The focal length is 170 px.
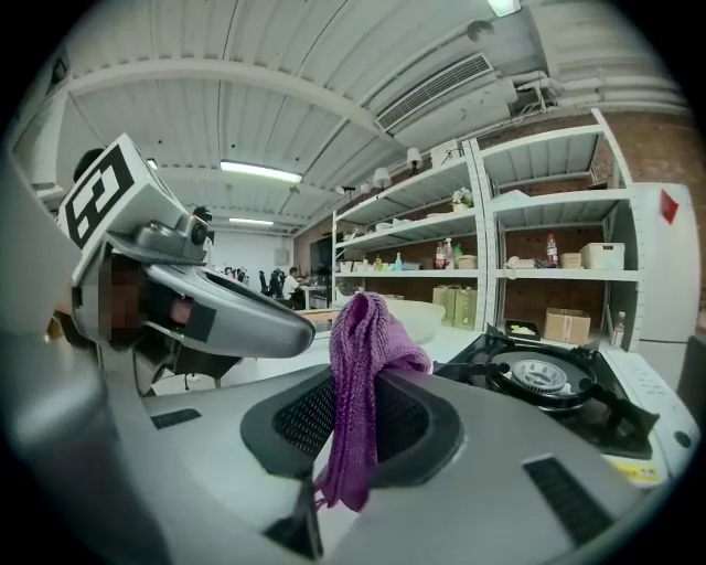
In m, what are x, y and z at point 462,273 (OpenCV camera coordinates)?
(0.750, -0.065, 1.034)

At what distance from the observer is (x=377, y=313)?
9.6cm

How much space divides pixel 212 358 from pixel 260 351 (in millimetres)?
55

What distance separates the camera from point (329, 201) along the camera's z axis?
389.9 cm

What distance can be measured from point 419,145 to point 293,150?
5.962 feet

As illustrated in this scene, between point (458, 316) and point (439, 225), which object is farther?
point (439, 225)

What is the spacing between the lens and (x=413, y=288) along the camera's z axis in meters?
2.115

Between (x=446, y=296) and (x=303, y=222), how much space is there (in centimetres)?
482.5

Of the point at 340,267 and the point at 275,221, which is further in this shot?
the point at 275,221

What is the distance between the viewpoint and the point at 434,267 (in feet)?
4.256

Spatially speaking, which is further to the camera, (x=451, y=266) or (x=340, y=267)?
(x=340, y=267)

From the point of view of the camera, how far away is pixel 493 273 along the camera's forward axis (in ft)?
2.858

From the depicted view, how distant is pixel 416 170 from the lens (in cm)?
141.8

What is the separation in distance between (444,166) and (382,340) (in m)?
1.546

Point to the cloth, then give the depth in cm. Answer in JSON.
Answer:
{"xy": [359, 387], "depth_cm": 8.2}

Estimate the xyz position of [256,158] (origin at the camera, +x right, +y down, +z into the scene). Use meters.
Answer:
(-1.592, -2.031, 2.132)

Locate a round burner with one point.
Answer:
(543, 379)

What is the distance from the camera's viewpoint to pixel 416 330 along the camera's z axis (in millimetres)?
400

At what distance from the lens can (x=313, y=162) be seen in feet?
8.022
